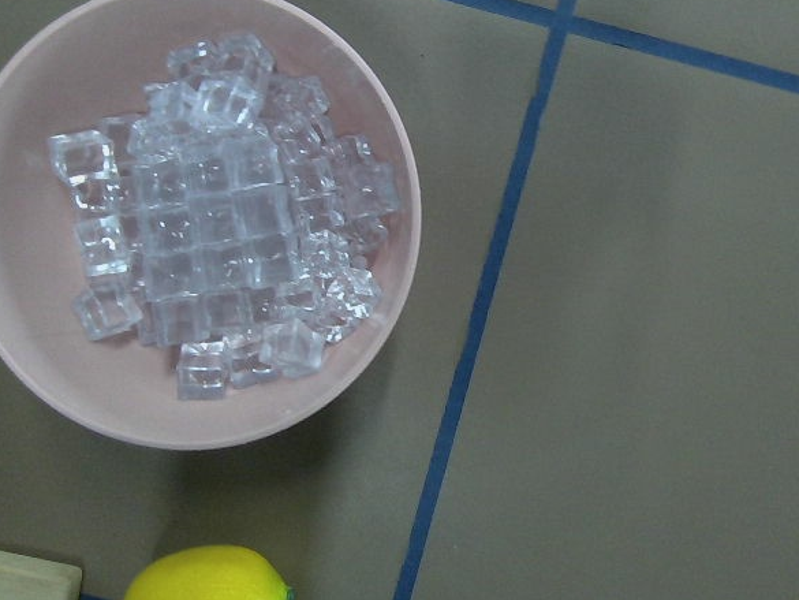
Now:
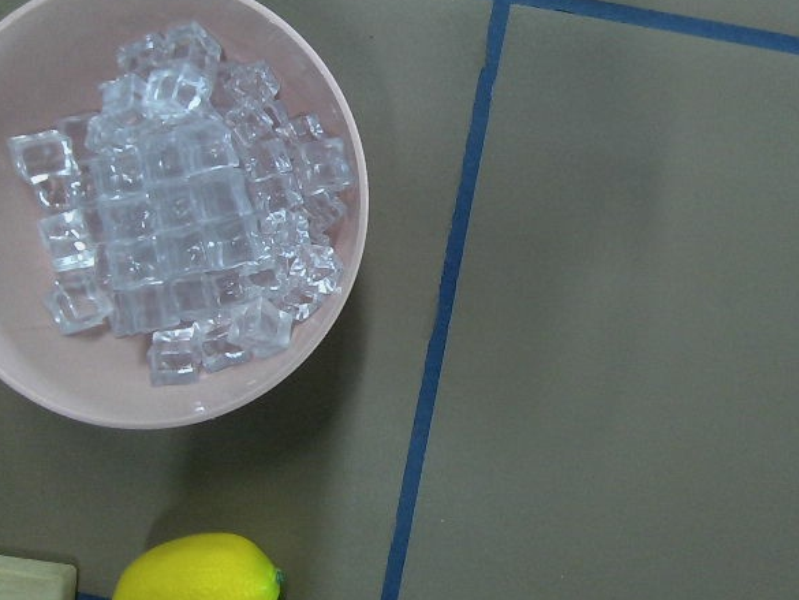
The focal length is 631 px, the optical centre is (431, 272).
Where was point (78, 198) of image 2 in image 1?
[115, 203]
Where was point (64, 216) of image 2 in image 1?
[100, 221]
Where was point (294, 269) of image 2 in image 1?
[331, 291]
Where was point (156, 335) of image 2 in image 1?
[184, 347]
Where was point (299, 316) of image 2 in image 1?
[331, 337]
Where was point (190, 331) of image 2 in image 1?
[219, 345]
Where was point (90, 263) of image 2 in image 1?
[123, 269]
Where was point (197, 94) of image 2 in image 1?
[246, 107]
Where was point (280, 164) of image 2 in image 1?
[325, 183]
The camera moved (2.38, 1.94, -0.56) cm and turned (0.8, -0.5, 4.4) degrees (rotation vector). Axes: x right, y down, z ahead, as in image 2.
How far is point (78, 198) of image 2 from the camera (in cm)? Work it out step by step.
Match in image 1: (115, 203)
Lens distortion: small
Corrected for the turn = (115, 203) rotated by (-0.8, 0.5, -4.4) degrees = (118, 236)
Parallax in x = 118 - 78 = 40 px
Pixels from centre = 118 - 431 = -313 px
Depth = (focal length * move right - pixels from centre * move ahead) / parallax = (631 * 2.38 - (-313) * (-0.56)) / 40 = (1501.78 - 175.28) / 40 = 1326.5 / 40 = 33.2 cm
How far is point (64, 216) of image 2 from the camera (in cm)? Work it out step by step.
Match in image 1: (100, 221)
Lens distortion: small
Corrected for the turn = (100, 221) rotated by (-0.8, 0.5, -4.4) degrees = (105, 255)
Parallax in x = 105 - 64 = 41 px
Pixels from centre = 105 - 431 = -326 px
Depth = (focal length * move right - pixels from centre * move ahead) / parallax = (631 * 2.38 - (-326) * (-0.56)) / 41 = (1501.78 - 182.56) / 41 = 1319.22 / 41 = 32.2 cm
